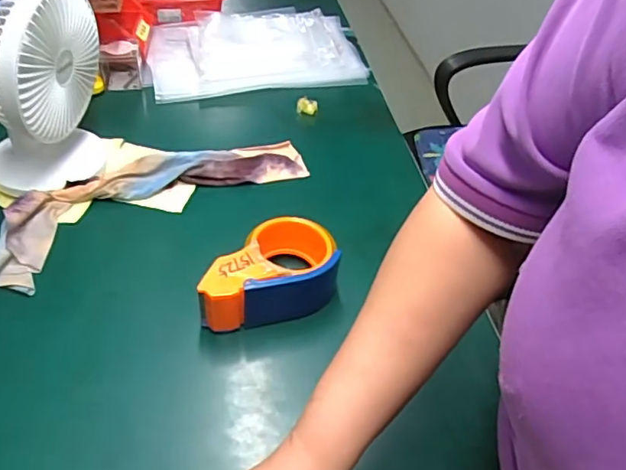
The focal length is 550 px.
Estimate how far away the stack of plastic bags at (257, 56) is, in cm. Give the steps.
Edge pixels: (147, 65), (354, 46)
Real size ≈ 34.1 cm
Size in the image = √((354 - 147)² + (65 - 46)²) = 208 px
Depth = focal length × real size / size in the image = 550 × 34.1 / 208 = 90.2 cm
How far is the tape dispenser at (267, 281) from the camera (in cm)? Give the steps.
Edge pixels: (198, 283), (337, 283)
Real size ≈ 13.8 cm
Size in the image = 337 - 198 = 139 px
Depth = focal length × real size / size in the image = 550 × 13.8 / 139 = 54.6 cm
